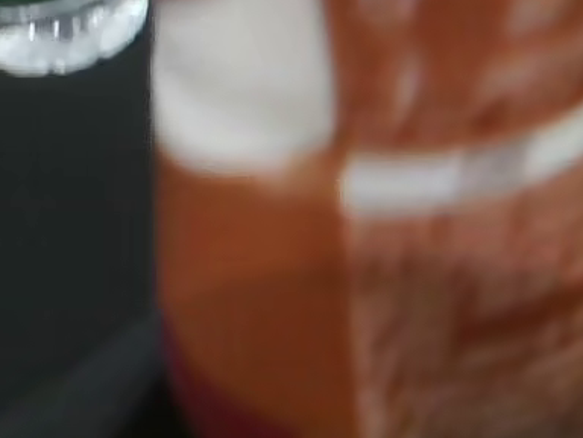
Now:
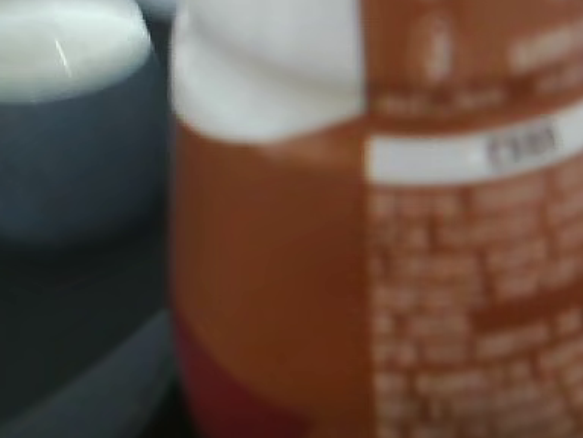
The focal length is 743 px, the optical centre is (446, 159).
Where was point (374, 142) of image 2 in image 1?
moved
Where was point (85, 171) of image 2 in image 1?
out of view
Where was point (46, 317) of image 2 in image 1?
out of view
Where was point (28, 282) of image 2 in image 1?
out of view
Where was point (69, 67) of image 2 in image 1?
out of view
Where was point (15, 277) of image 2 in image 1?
out of view
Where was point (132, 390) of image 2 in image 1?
on the gripper
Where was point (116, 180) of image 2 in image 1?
out of view
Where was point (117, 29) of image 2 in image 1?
out of view
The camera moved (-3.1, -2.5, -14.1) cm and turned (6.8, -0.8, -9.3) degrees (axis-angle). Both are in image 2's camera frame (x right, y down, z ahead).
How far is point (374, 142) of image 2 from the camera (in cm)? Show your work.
Match in image 1: it moved, so can't triangulate
Depth ≈ 5.8 cm
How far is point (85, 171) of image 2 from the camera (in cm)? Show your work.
Match in image 1: out of view, so can't triangulate
Depth ≈ 30.9 cm
